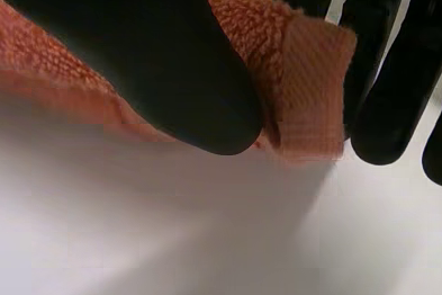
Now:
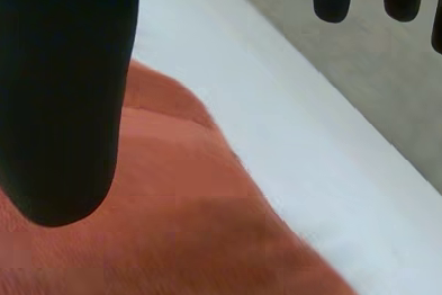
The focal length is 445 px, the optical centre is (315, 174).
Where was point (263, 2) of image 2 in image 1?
out of view
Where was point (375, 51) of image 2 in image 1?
out of view
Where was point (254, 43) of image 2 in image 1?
out of view
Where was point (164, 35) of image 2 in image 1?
out of view
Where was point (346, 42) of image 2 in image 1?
out of view
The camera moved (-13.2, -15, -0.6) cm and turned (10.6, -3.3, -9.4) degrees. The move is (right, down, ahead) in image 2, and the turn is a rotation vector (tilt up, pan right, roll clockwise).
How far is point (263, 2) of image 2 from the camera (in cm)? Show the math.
Match in image 1: out of view, so can't triangulate
Depth ≈ 81.1 cm
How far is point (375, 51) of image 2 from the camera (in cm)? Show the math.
Match in image 1: out of view, so can't triangulate
Depth ≈ 69.6 cm
